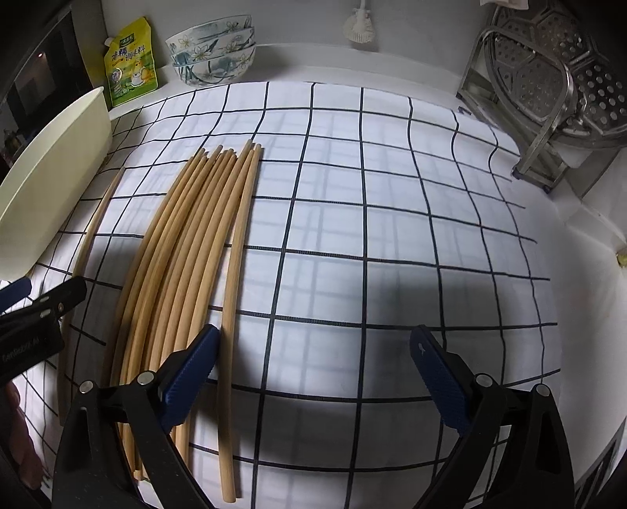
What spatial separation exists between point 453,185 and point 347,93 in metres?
0.13

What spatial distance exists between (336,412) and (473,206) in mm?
180

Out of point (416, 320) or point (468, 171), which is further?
point (468, 171)

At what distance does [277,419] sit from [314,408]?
1.9 centimetres

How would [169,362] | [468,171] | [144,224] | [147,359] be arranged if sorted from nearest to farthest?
[169,362], [147,359], [144,224], [468,171]

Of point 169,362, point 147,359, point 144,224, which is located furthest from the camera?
point 144,224

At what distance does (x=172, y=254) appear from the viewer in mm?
132

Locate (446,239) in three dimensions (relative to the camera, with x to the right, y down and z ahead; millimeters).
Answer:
(90, -19, 145)

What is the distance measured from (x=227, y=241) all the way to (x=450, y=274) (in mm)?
140

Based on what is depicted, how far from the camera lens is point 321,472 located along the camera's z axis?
0.09 m

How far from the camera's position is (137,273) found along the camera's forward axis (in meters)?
0.12

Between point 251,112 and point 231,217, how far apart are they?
0.14 metres

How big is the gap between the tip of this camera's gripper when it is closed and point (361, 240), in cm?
6.1

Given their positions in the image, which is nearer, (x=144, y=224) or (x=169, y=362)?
(x=169, y=362)

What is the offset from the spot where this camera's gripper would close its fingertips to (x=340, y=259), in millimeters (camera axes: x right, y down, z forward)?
(13, -41, 8)

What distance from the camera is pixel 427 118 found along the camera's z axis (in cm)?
17.8

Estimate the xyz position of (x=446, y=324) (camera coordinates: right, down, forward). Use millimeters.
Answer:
(76, 33, 121)

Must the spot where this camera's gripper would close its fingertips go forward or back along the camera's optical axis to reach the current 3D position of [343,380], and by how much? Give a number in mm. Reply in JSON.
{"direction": "back", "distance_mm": 21}

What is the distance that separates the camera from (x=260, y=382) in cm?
10.6

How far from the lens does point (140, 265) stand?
0.414 feet

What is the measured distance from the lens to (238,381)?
0.347 feet

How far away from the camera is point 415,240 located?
0.14 metres

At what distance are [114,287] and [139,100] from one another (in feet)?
1.29

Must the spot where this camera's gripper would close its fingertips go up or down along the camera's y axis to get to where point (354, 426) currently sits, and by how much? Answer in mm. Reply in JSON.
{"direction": "down", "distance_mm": 41}

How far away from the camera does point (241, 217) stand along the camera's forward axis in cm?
14.4

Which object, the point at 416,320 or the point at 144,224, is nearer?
the point at 416,320

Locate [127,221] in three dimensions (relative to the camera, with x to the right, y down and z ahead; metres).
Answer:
(-0.147, -0.036, 0.144)
